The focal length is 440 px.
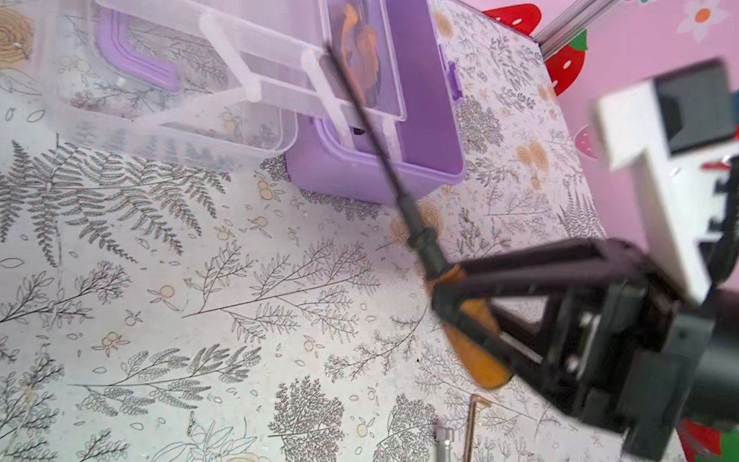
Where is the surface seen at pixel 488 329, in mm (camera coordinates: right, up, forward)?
(60, -47, 227)

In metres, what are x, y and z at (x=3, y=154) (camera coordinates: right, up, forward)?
(-0.220, 0.043, 0.261)

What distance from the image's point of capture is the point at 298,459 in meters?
0.301

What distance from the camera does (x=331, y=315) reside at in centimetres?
35.5

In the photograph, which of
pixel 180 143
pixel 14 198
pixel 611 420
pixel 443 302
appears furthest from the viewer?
pixel 180 143

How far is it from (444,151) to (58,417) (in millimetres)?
345

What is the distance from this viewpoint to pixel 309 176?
0.355 m

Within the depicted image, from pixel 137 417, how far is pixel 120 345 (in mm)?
41

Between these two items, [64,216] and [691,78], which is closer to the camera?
[691,78]

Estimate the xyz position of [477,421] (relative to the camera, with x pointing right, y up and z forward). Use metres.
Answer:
(0.098, -0.164, 0.407)

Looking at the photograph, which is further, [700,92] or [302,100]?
[302,100]

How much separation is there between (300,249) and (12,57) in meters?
0.225

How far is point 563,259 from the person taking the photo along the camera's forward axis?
0.714 ft

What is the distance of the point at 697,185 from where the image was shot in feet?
0.594

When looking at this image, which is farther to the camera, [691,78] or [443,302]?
[443,302]

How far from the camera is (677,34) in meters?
0.694

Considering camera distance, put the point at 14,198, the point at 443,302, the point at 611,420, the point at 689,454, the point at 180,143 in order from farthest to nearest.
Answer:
1. the point at 689,454
2. the point at 180,143
3. the point at 14,198
4. the point at 443,302
5. the point at 611,420

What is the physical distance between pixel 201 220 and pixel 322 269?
102mm

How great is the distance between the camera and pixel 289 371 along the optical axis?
1.047ft

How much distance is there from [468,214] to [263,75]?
0.310 m

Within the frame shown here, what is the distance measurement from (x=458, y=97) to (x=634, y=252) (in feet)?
1.181

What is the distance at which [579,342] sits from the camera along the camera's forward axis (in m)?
0.205

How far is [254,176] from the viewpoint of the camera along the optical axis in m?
0.359
